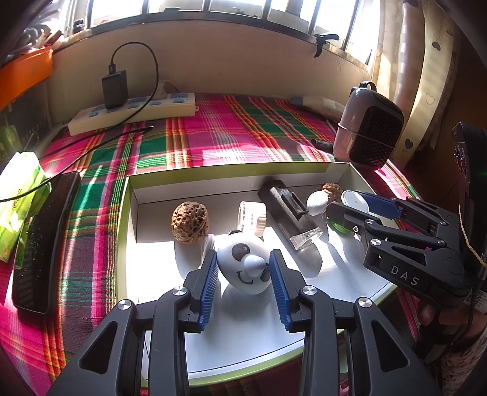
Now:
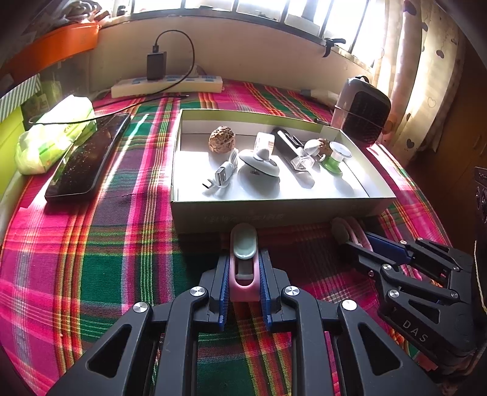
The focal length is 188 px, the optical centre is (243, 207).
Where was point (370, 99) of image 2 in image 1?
[382, 115]
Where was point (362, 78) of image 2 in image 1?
[369, 85]
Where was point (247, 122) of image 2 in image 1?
[228, 178]
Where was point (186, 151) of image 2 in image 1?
[143, 243]
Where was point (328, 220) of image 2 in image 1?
hidden
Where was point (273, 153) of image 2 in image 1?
[265, 222]
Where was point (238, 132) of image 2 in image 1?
[215, 193]
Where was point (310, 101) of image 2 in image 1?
[302, 111]
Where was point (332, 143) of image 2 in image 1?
[344, 194]
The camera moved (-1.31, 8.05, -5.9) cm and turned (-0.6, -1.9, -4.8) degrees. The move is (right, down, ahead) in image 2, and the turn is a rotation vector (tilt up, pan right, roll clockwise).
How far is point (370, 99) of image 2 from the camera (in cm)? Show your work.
Match in image 1: (382, 115)
Lens distortion: too large to triangulate
Depth by eye: about 24.3 cm
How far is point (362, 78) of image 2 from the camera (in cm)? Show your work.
Match in image 1: (369, 85)
Lens distortion: too large to triangulate
Depth by eye: about 26.5 cm
